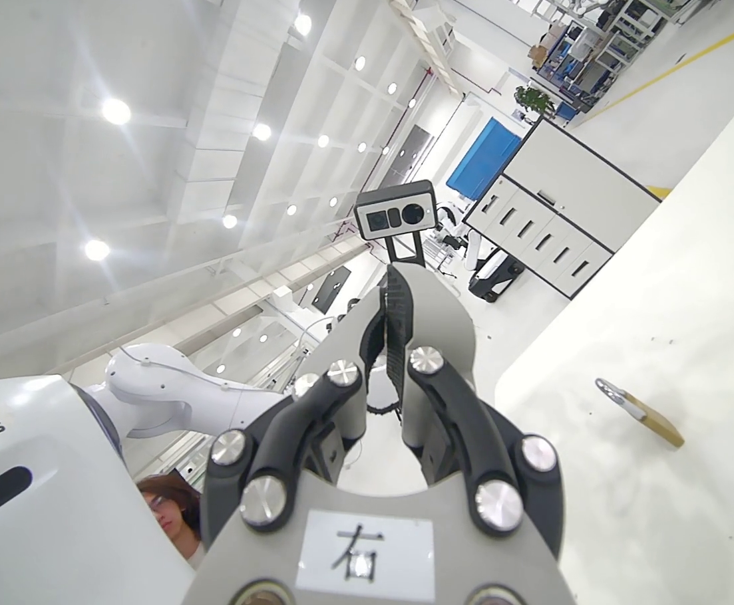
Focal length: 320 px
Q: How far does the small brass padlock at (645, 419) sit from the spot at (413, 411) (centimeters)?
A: 23.5 cm
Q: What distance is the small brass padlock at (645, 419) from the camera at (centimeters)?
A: 22.2 cm
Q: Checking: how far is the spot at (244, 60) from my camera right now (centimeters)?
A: 294.3 cm
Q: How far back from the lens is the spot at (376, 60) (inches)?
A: 181.0 in
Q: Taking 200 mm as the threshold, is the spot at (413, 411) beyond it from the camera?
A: nope
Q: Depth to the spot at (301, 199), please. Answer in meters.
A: 5.181 m
